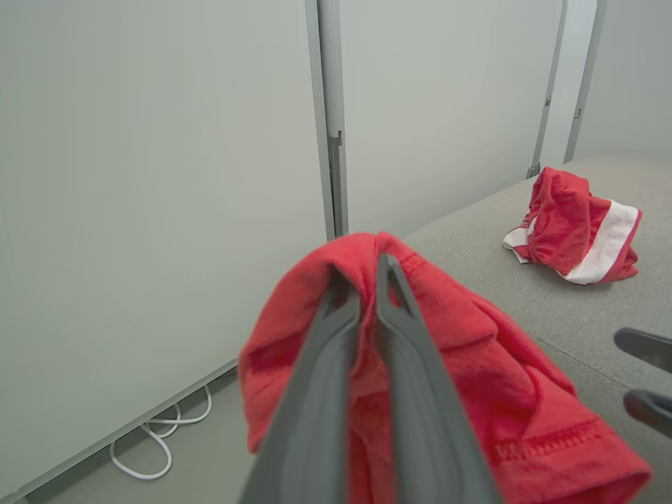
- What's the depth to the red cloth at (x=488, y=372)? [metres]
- 0.109 m
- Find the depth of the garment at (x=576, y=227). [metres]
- 0.399 m
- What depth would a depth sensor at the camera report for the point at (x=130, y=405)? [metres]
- 0.646 m
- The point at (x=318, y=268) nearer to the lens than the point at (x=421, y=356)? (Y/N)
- N
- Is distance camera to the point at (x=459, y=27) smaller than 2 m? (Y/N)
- Y
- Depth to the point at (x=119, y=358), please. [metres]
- 0.606 m
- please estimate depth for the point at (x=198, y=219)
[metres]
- 0.612 m
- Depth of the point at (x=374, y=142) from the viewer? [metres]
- 0.809 m
